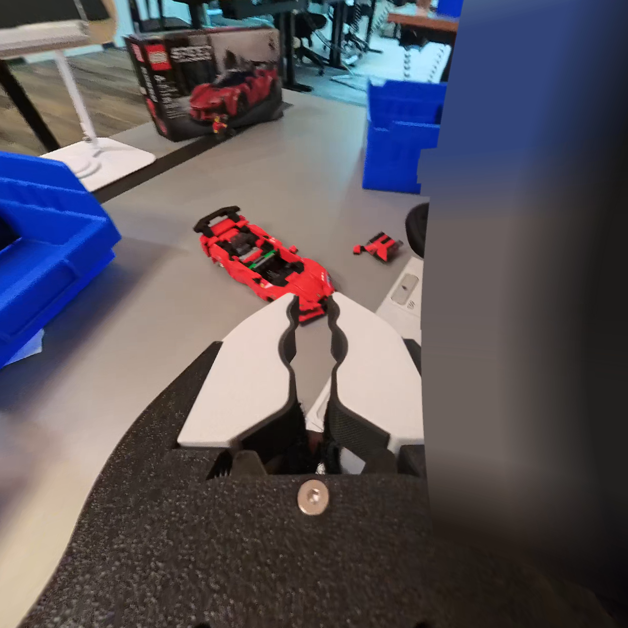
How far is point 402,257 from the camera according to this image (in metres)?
0.350

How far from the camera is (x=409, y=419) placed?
0.222 ft

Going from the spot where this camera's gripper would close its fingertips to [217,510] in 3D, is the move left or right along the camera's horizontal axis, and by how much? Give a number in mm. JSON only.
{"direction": "left", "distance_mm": 17}

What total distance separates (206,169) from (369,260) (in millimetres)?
340

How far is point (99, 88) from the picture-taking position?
2.663 meters

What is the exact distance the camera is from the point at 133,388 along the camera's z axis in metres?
0.231

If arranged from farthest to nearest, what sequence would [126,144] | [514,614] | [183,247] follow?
[126,144], [183,247], [514,614]

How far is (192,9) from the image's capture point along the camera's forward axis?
184.1 cm

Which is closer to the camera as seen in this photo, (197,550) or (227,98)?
(197,550)

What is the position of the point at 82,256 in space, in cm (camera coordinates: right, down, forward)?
(-22.6, -5.6, 25.8)

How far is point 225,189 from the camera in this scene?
0.430 m

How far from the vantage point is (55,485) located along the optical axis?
18.8 cm

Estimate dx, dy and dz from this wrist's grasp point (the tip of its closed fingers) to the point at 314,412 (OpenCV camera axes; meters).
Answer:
(0.001, 0.092, 0.078)

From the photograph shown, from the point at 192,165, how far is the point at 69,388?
0.409 metres

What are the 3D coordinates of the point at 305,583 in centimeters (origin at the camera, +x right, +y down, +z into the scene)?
(-0.1, 4.1, 4.0)

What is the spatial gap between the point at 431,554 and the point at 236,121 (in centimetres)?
71.4

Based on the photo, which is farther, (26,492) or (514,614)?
(26,492)

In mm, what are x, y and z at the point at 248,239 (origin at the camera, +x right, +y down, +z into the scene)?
(-78, -88, 313)

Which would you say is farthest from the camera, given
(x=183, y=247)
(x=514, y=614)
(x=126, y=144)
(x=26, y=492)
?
(x=126, y=144)

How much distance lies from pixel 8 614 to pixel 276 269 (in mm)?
309

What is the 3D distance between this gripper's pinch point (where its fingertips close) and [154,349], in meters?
0.194

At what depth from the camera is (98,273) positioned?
0.307 metres

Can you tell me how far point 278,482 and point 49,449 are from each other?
0.837 feet

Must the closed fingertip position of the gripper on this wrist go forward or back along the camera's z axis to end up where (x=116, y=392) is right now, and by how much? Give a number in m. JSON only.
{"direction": "forward", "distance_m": 0.085}

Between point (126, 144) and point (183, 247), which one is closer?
point (183, 247)

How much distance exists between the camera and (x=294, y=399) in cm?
7.3

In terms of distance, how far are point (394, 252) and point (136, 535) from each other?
0.362 metres
